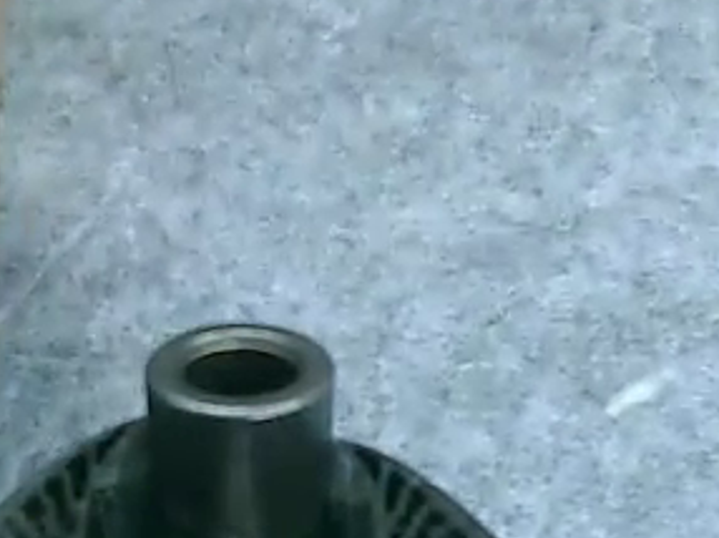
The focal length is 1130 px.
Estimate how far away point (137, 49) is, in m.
0.218
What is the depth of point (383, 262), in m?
0.206
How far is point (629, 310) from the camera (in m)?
0.203
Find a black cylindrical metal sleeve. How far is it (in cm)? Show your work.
Pixel: (240, 443)
Opposite edges: (151, 519), (324, 508)
Apparent size = sqrt((324 - 151)^2 + (519 - 508)^2) = 173 px
Real size: about 1.8 cm
Distance = focal length * real size / apparent size = 1130 * 1.8 / 173 = 11.8 cm
